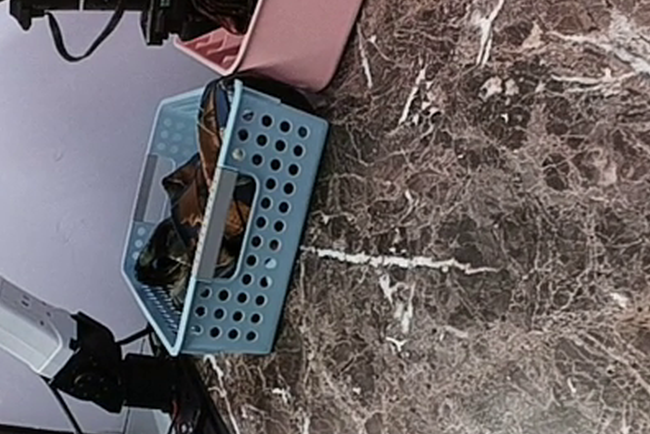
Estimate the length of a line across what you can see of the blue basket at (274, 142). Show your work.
Actual span ~ 19.7 cm
Opposite edges: (185, 352), (251, 89)
Span in the image = sqrt((251 - 185)**2 + (352 - 89)**2) = 271 px
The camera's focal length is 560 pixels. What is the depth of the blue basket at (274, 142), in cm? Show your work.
Distance = focal length * actual span / span in the image = 560 * 19.7 / 271 = 40.7 cm
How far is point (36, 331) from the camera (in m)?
0.522
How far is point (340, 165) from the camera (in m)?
0.402
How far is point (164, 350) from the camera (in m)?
0.685
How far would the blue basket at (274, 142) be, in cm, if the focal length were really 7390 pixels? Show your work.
Distance = focal length * actual span / span in the image = 7390 * 19.7 / 271 = 537.2 cm
